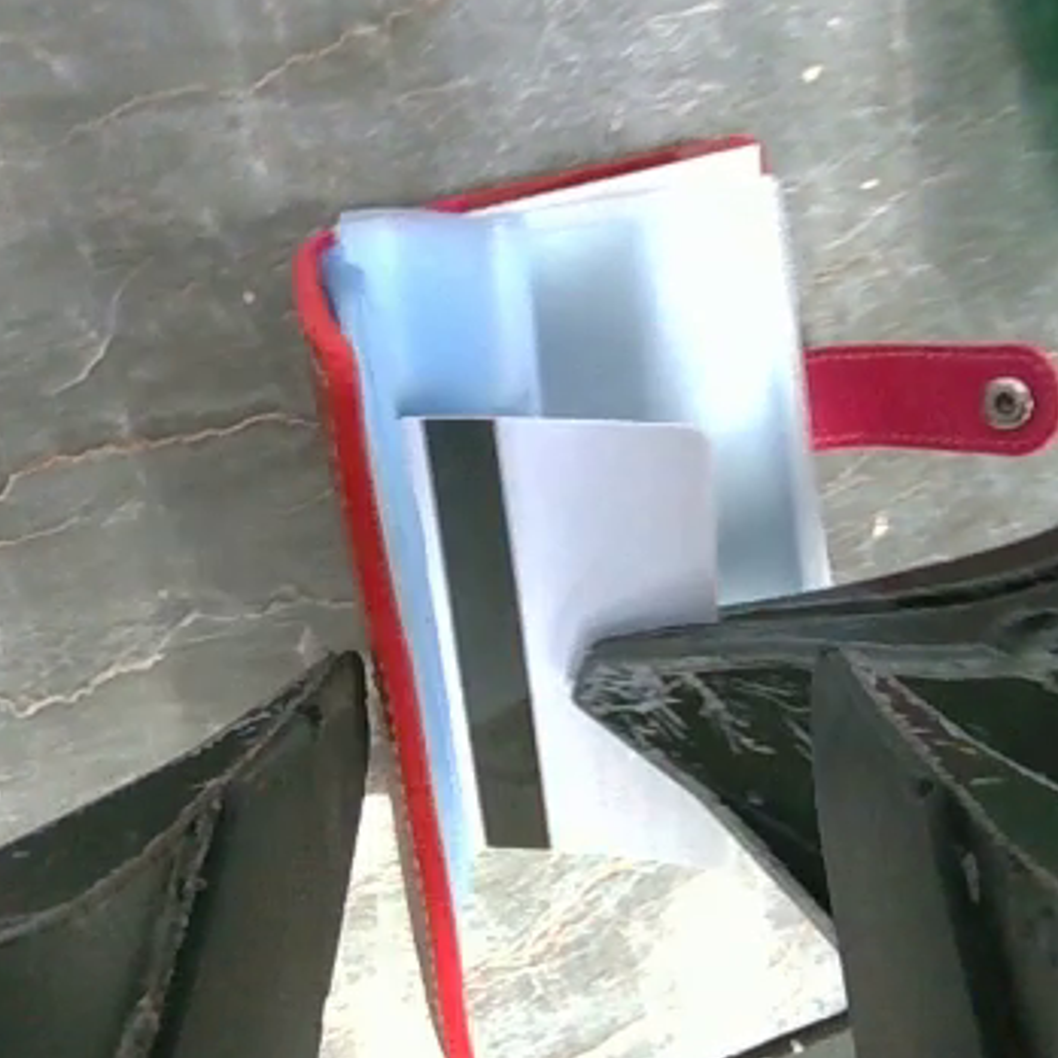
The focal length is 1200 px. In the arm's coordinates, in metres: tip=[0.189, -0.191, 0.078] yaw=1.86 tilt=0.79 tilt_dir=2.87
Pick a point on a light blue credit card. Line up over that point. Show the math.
Light blue credit card: at (630, 560)
Spot straight below the gripper: (420, 581)
Offset right in the picture ~ 0.029 m
Offset up in the picture ~ 0.005 m
Picture right, in the arm's axes = (cos(yaw), sin(yaw)) = (cos(1.86), sin(1.86)) = (-0.285, 0.958)
Picture up, in the arm's axes = (-sin(yaw), cos(yaw)) = (-0.958, -0.285)
Move = offset right * picture right + offset up * picture up = 0.029 * (-0.285, 0.958) + 0.005 * (-0.958, -0.285) = (-0.013, 0.026) m
Target = tip + move = (0.189, -0.191) + (-0.013, 0.026) = (0.176, -0.165) m
Length of the move = sqrt((-0.013)**2 + 0.026**2) = 0.029 m
Lined up to begin with (within 0.02 m)? 0.029 >= 0.02, so no
